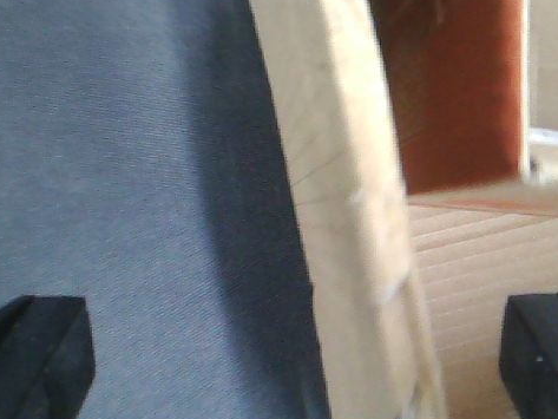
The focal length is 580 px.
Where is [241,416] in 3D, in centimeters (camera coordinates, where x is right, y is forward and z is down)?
(-1.8, 29.6, 10.0)

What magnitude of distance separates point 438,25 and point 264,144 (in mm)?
124

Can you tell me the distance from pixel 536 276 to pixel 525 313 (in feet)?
0.71

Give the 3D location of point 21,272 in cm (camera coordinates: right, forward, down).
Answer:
(-12.3, 28.8, 2.9)

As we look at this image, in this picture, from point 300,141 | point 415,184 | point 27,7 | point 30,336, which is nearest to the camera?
point 30,336

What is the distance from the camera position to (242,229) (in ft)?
0.97

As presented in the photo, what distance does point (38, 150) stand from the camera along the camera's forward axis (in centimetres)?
28.8

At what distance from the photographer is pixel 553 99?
297 millimetres

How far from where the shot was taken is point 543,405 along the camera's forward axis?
91mm

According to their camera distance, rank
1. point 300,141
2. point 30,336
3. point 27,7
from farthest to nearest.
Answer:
1. point 27,7
2. point 300,141
3. point 30,336

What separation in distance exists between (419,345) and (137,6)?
0.25 m

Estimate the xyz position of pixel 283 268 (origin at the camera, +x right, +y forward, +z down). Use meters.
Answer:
(0.003, 0.299, 0.030)

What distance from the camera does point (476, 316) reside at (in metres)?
0.29

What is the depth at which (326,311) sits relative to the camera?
14.5 cm

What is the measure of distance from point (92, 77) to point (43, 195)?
2.47 inches

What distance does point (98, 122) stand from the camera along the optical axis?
291 mm

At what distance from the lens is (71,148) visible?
290 millimetres

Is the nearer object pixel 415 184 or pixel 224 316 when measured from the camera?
pixel 415 184

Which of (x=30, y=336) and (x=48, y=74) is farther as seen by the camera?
(x=48, y=74)

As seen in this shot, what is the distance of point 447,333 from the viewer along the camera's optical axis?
0.29 m

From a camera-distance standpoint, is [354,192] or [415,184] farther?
[415,184]

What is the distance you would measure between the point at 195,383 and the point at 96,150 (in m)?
0.12

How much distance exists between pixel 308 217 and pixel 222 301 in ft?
0.54
